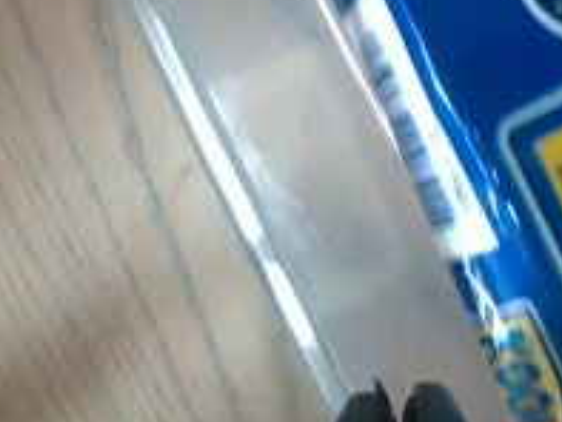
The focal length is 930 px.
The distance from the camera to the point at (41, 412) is 10 in.
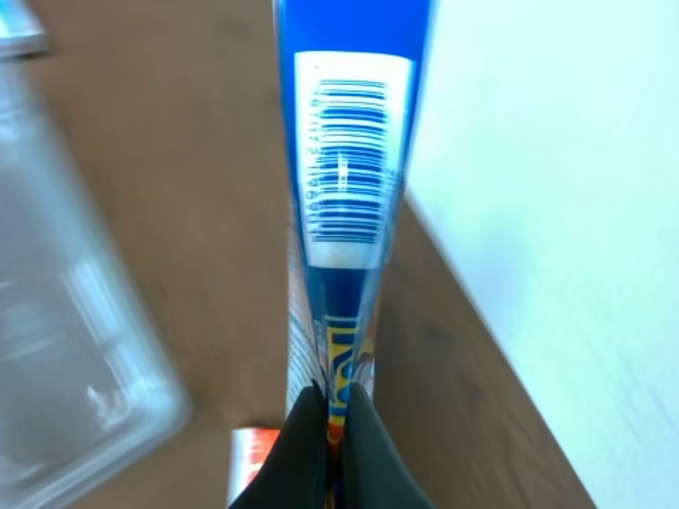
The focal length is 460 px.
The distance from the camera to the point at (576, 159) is 17 in.
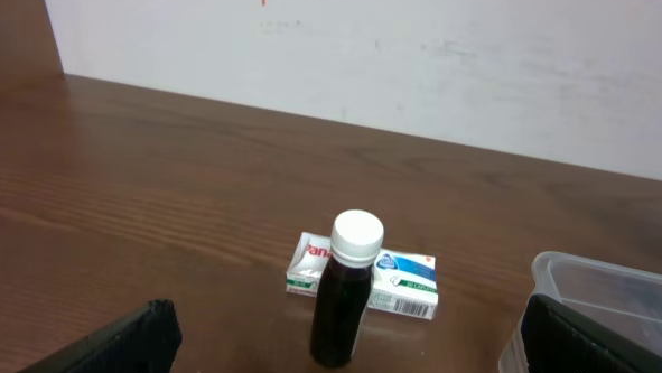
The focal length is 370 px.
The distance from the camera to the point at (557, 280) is 10 in.
